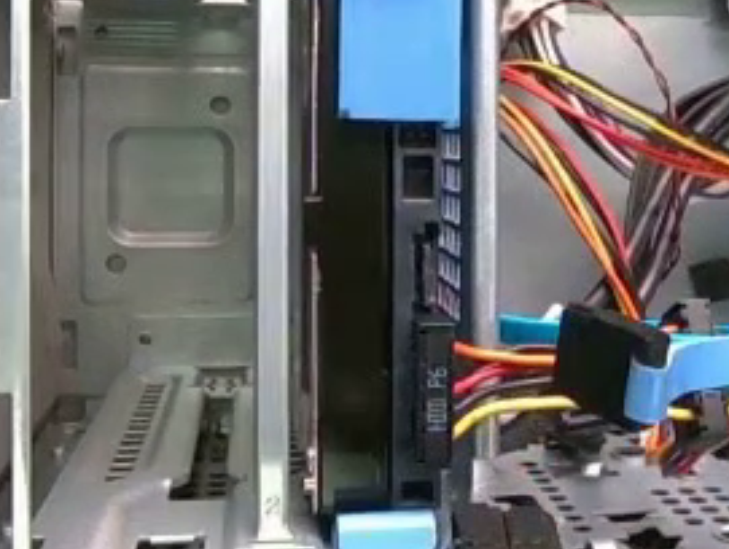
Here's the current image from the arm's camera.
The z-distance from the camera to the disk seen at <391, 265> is 0.184m.
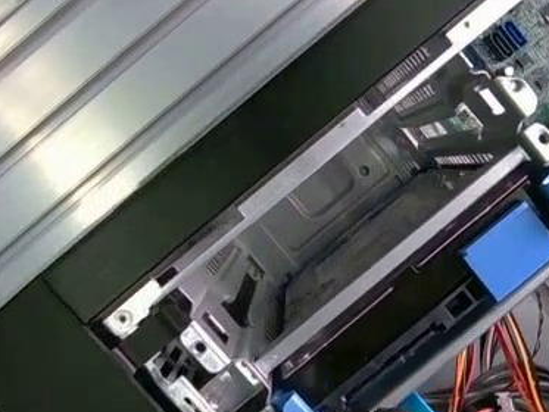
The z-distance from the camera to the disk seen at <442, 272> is 0.179m.
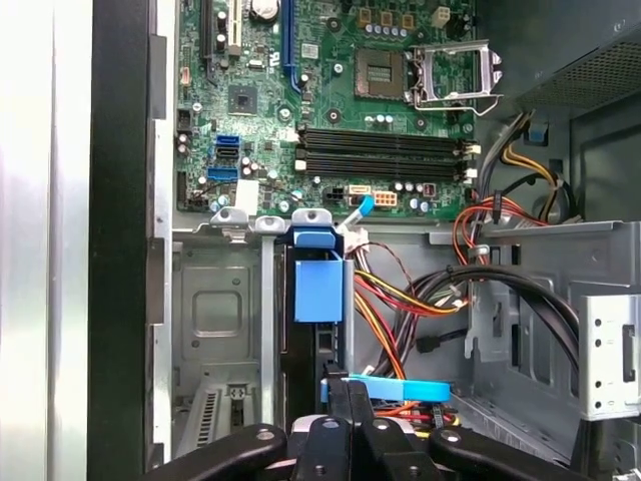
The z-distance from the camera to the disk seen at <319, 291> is 0.168m.
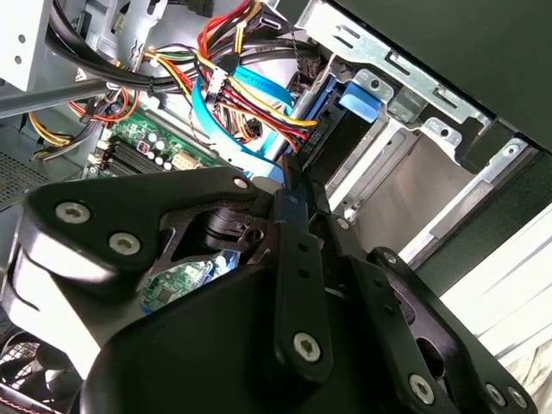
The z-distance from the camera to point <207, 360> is 0.062m.
